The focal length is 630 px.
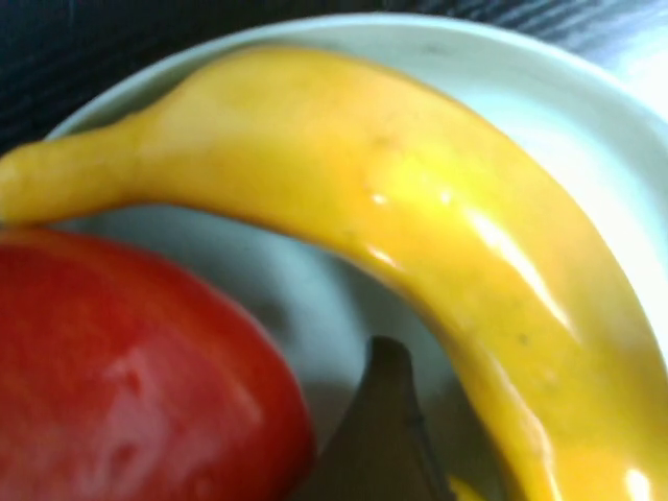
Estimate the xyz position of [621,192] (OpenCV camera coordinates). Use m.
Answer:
(0.059, -0.013, 0.129)

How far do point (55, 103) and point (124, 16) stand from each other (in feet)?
0.08

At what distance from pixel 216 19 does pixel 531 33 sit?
0.06m

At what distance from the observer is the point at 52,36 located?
13.0 cm

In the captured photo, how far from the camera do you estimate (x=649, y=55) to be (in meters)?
0.12

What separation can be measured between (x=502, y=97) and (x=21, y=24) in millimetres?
99

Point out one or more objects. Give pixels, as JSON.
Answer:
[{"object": "apple", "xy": [126, 387]}, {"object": "banana", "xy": [397, 199]}]

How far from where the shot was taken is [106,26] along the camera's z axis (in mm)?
130

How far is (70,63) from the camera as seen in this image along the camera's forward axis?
0.432 ft

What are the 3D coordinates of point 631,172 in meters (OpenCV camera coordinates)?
(0.060, -0.017, 0.127)

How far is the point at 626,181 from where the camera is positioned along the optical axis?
12.8 cm

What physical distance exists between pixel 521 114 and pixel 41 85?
3.89 inches

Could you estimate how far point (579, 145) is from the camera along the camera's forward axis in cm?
12.7

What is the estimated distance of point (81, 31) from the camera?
13.0cm

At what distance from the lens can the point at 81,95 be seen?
13.3 centimetres
